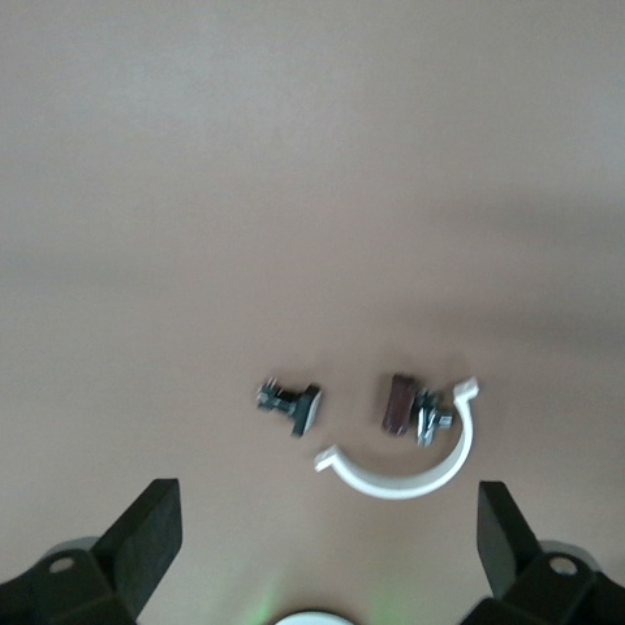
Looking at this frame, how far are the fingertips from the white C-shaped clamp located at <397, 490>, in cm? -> 43.3
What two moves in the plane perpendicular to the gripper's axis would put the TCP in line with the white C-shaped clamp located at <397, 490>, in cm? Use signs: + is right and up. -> [5.2, -16.9]
